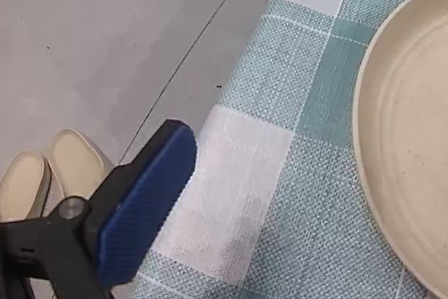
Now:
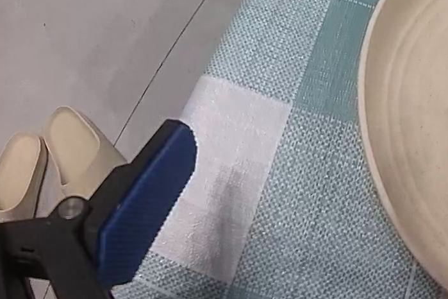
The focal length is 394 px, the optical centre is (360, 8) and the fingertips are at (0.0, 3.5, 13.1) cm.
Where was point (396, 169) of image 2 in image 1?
[387, 187]
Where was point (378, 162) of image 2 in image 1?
[370, 181]
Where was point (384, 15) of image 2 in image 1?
[377, 51]
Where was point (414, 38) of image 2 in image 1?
[404, 71]
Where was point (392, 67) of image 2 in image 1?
[383, 97]
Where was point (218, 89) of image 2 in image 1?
[229, 117]
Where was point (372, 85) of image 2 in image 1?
[365, 113]
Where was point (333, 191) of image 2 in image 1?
[331, 206]
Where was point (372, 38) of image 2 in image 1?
[365, 72]
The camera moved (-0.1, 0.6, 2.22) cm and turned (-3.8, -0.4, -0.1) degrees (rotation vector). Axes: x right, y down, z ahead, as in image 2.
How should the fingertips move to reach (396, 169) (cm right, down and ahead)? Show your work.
Match in image 1: (387, 187)
Lens distortion: too large to triangulate
Depth by eye: about 13.6 cm
Right of the camera: about 1.3 cm
Down from the camera: about 5.9 cm
Offset = (right, down, depth) - fingertips = (1.3, 5.9, 13.6) - (0.0, 3.5, 13.1) = (1.3, 2.4, 0.5) cm
Would closing now pinch that exact spot? no
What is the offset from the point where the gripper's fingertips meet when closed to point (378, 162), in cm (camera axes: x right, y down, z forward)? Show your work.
Match in image 1: (370, 181)
Lens distortion: too large to triangulate
Depth by eye: about 12.6 cm
Right of the camera: about 0.6 cm
Down from the camera: about 5.2 cm
Offset = (right, down, depth) - fingertips = (0.6, 5.2, 12.6) - (0.0, 3.5, 13.1) = (0.6, 1.7, -0.5) cm
Would closing now pinch that exact spot? maybe
